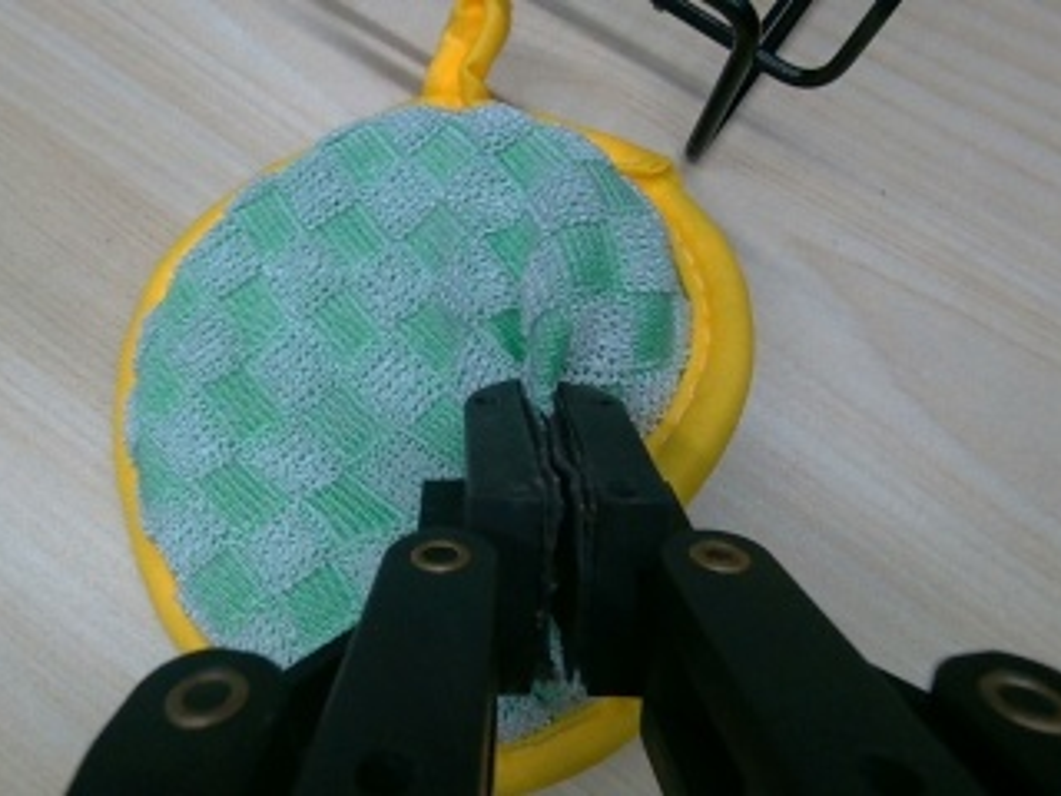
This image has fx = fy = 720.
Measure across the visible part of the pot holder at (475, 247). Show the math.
Real size ≈ 12.7 cm
Edge pixels: (153, 603), (671, 168)
Apparent size = √((671 - 153)² + (603 - 168)²) = 676 px
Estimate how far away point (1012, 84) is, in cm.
16.5
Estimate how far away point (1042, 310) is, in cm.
15.3
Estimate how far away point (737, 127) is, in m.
0.16
